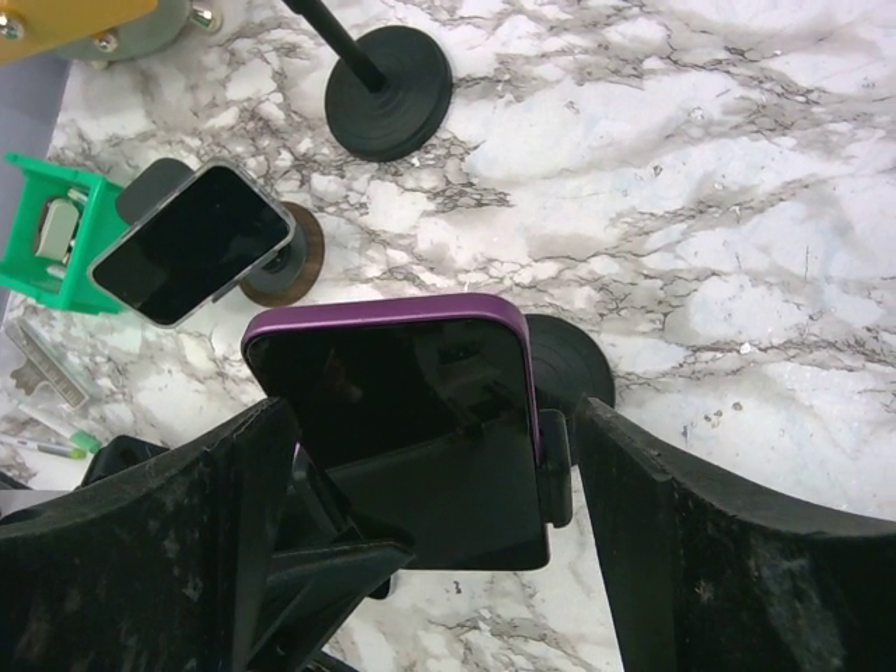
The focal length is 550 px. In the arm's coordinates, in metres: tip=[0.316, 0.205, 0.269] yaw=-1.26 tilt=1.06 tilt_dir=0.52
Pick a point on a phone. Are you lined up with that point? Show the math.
Phone: at (399, 385)
Where the gripper would land, going straight down: (430, 411)
Error right in the picture ≈ -0.006 m
Error up in the picture ≈ 0.007 m
Picture right, in the arm's axes = (cos(yaw), sin(yaw)) = (cos(-1.26), sin(-1.26)) = (0.306, -0.952)
Picture up, in the arm's axes = (-sin(yaw), cos(yaw)) = (0.952, 0.306)
Move = error right × picture right + error up × picture up = -0.006 × (0.306, -0.952) + 0.007 × (0.952, 0.306) = (0.005, 0.008) m
Goal = tip + move = (0.316, 0.205) + (0.005, 0.008) = (0.321, 0.213) m
Distance to move = √(0.005² + 0.008²) = 0.009 m
Lined up (within 0.02 m)? 0.009 < 0.02, so yes
